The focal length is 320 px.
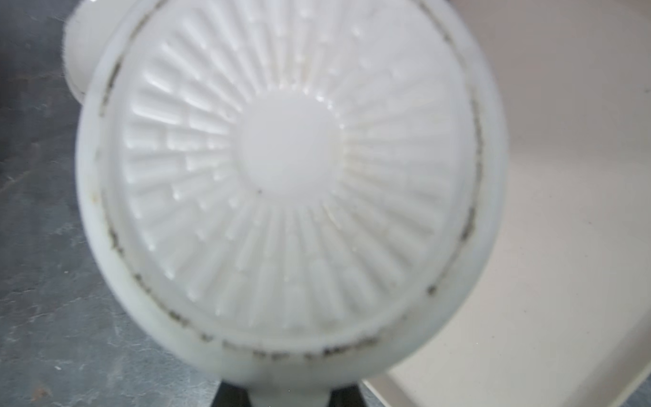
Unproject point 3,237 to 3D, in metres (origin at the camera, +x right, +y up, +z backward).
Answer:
(-0.298, -0.030, -0.263)

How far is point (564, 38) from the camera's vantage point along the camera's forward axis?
0.691 feet

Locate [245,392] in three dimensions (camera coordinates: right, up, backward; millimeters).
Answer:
(-16, -34, -64)

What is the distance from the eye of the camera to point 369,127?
7.2 cm

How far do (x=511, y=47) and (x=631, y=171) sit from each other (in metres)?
0.094

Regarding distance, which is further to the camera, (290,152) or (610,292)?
(610,292)

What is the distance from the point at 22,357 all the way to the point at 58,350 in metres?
0.039

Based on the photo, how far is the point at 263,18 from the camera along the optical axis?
6.6cm

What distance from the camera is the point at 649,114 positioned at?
20.5cm

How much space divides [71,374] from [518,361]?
324mm

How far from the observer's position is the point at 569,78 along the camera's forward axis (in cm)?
21.0

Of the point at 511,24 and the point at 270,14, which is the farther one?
the point at 511,24

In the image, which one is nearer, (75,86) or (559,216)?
(75,86)

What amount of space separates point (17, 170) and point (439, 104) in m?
0.369

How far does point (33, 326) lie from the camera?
25.6 cm

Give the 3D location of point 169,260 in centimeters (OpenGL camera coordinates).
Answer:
(-3.0, -1.0, -5.9)

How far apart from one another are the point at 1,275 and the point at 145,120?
13.24 inches

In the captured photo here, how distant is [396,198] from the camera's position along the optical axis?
69 mm

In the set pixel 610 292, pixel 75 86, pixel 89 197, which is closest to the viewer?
pixel 89 197

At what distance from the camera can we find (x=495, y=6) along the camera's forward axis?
8.49 inches

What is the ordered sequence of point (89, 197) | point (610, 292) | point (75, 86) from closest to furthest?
point (89, 197) < point (75, 86) < point (610, 292)

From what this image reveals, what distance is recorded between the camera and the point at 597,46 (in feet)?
0.684

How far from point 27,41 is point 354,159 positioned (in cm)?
38.5
